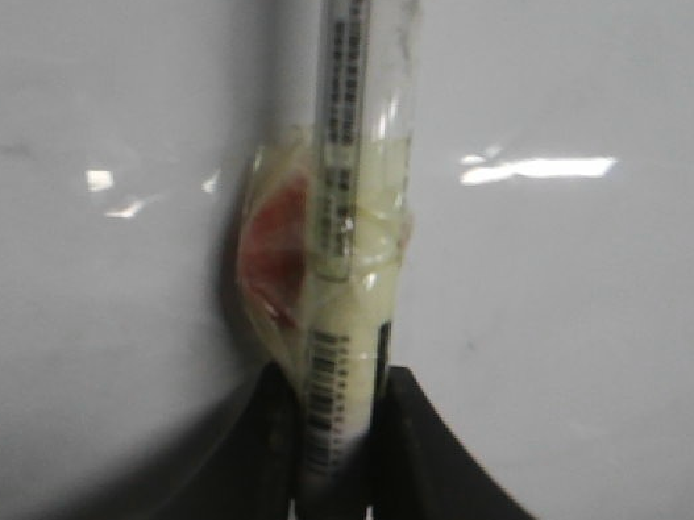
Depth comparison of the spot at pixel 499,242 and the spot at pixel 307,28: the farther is the spot at pixel 499,242.
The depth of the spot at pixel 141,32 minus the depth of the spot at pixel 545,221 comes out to -4.6 centimeters.
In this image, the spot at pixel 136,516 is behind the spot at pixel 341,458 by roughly 2.7 centimeters.
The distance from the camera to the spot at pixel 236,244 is 12.5 centimeters.
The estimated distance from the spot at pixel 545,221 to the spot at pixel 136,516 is 10.9 centimeters.
